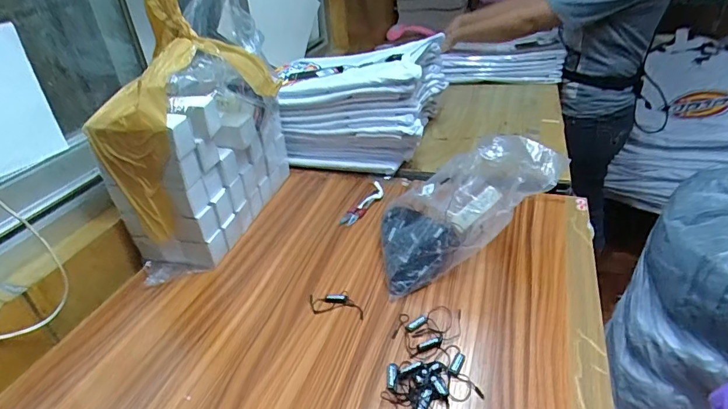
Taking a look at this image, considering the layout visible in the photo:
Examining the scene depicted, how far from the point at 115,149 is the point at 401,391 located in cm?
44.3

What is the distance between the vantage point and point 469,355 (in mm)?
474

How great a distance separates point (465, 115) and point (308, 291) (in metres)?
0.66

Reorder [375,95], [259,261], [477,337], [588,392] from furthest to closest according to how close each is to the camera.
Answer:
[375,95], [259,261], [477,337], [588,392]

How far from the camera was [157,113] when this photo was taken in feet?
1.68

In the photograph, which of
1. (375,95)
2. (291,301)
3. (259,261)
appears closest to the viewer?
(291,301)

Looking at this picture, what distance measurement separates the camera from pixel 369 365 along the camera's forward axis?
479 millimetres

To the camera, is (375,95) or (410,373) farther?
(375,95)

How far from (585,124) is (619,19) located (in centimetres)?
28.9

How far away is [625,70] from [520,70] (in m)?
0.27

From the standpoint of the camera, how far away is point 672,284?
2.347 ft

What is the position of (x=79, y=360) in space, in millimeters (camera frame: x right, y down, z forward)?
(-333, 183, 516)

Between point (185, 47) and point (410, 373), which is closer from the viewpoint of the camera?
point (410, 373)

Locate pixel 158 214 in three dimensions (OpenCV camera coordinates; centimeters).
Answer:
(-27.3, 1.3, 58.6)

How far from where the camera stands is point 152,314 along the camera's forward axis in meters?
0.56

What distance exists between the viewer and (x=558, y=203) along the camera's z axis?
70.3 cm

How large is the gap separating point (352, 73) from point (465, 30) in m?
0.54

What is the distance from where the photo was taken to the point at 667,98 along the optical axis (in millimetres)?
1586

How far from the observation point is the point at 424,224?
0.62 meters

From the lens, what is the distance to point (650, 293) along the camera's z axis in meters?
0.80

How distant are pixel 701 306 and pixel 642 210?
1.10 m

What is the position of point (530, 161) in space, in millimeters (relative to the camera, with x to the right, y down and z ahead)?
(206, -54, 545)
